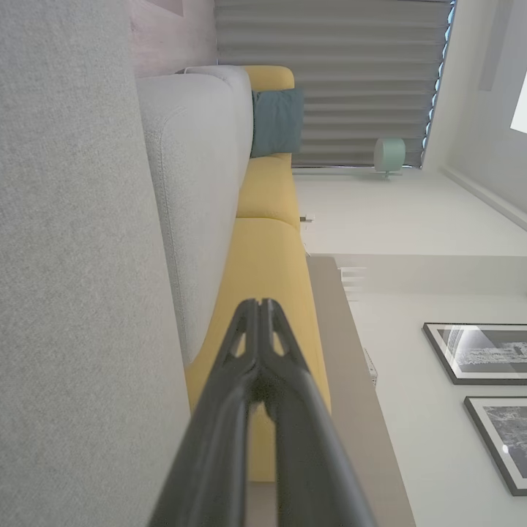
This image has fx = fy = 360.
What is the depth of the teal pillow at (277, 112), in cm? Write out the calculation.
Physical size ≈ 42.5 cm
Edge pixels: (276, 152), (278, 91)
Size in pixels = √((278 − 276)² + (152 − 91)²) = 61 px
Distance from the camera = focal length × physical size / size in pixels = 360 × 42.5 / 61 = 250.8 cm
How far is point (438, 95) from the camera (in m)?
3.36
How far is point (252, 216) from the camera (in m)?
1.81
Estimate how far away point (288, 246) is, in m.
1.50
